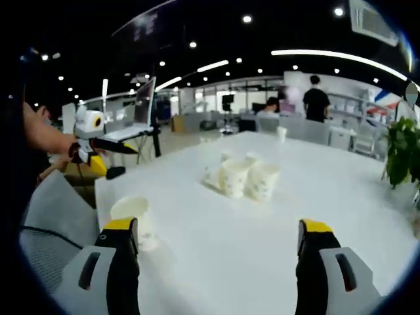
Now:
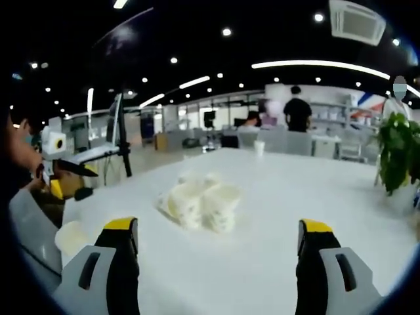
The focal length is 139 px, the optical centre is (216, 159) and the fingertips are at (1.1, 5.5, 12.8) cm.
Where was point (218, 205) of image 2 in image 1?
[263, 177]
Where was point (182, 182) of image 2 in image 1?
[225, 158]
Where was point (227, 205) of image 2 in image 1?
[270, 177]
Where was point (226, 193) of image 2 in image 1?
[267, 168]
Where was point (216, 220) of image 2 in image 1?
[260, 190]
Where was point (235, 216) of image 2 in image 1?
[273, 190]
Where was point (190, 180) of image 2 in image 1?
[234, 157]
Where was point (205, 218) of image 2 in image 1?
[246, 189]
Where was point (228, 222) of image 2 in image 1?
[268, 193]
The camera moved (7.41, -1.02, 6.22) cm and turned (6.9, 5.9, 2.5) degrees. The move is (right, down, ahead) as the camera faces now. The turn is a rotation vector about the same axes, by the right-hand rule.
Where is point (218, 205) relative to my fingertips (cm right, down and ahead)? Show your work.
In image 1: (263, 177)
Lens distortion: too large to triangulate
Depth by eye ≈ 23.8 cm
Right of the camera ≈ 0.3 cm
Down from the camera ≈ 8.1 cm
From the fingertips = (right, down, depth) - fingertips = (0.3, 8.1, 23.8) - (1.1, 5.5, 12.8) = (-0.8, 2.6, 11.0) cm
Between the fingers? no
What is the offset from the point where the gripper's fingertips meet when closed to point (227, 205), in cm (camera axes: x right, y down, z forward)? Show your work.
In image 1: (270, 177)
Lens distortion: too large to triangulate
Depth by eye ≈ 23.6 cm
Right of the camera ≈ 2.0 cm
Down from the camera ≈ 7.9 cm
From the fingertips = (right, down, depth) - fingertips = (2.0, 7.9, 23.6) - (1.1, 5.5, 12.8) = (0.9, 2.4, 10.8) cm
Between the fingers? no
